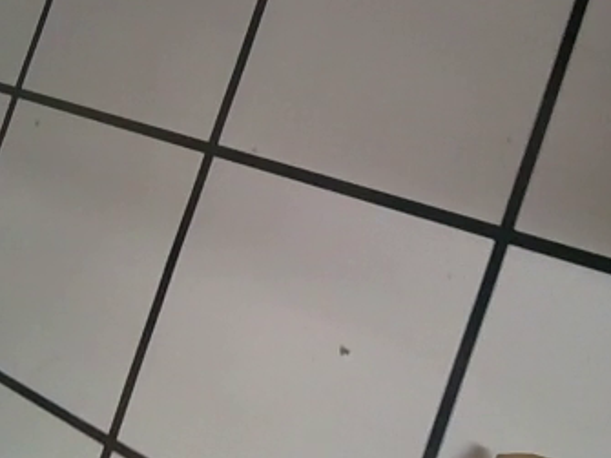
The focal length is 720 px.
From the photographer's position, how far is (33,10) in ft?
0.95

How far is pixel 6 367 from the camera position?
0.857 feet

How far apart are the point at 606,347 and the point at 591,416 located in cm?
1.7

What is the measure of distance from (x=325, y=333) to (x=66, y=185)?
11.8cm

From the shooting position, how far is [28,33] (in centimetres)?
28.7

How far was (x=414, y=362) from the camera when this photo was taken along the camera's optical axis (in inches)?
7.53

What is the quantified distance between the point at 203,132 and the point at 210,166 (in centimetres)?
1.3

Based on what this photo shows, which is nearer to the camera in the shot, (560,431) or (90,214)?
(560,431)

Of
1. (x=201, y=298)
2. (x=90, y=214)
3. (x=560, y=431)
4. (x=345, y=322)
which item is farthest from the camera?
(x=90, y=214)

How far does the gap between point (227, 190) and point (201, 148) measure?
0.02 meters

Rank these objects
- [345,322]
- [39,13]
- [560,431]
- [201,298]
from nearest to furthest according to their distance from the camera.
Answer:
1. [560,431]
2. [345,322]
3. [201,298]
4. [39,13]

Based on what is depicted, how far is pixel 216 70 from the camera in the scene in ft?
0.79

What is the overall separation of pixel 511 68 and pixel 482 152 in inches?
0.95

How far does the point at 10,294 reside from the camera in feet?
0.88

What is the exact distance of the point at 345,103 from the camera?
21.5cm

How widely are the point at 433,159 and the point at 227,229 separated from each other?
6.9 cm

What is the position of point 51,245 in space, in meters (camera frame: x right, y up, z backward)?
(-0.091, -0.006, -0.261)

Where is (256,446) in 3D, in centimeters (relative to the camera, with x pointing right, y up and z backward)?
(-1.4, -6.3, -20.9)

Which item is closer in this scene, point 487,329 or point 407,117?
point 487,329

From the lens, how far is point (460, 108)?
0.20m

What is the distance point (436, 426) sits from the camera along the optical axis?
185 millimetres

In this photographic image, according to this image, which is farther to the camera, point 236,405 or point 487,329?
point 236,405

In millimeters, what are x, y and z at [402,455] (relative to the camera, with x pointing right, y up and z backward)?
(26, -60, -188)
